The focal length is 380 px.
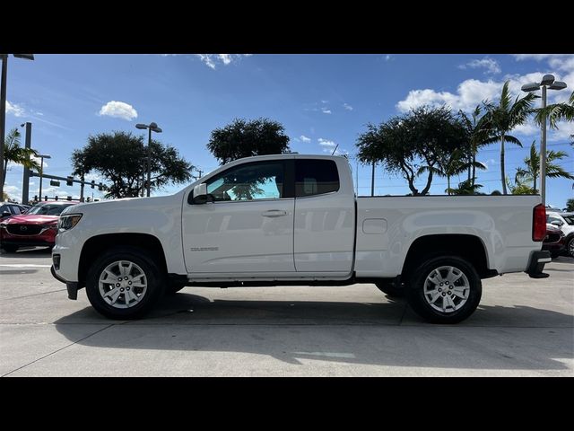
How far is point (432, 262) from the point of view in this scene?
4.86 meters

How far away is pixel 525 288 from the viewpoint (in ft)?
25.6

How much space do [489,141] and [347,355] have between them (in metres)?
20.9

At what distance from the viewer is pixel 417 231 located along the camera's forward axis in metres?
4.86

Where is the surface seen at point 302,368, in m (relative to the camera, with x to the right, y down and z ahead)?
(0.14, 1.41, 3.53)

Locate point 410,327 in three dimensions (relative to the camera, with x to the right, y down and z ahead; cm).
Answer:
(157, 142, 487)

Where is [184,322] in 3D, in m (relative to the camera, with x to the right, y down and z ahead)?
(-1.35, 1.41, 5.04)

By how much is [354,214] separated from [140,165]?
1362 inches

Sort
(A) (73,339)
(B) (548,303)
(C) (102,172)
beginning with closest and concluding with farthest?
(A) (73,339) < (B) (548,303) < (C) (102,172)

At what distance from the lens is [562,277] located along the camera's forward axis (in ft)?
30.2

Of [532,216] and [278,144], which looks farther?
[278,144]

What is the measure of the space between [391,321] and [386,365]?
5.30 feet

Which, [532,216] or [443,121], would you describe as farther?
[443,121]

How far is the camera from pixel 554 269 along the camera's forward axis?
10688mm

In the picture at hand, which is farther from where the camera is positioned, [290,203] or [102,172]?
[102,172]

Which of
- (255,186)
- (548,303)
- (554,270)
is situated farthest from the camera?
(554,270)

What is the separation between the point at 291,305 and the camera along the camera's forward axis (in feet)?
19.9

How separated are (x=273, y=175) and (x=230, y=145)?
20.1m

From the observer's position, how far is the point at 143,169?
119 ft

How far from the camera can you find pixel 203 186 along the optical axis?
485 centimetres

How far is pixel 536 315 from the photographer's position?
5.64 metres

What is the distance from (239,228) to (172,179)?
117ft

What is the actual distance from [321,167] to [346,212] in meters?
0.74
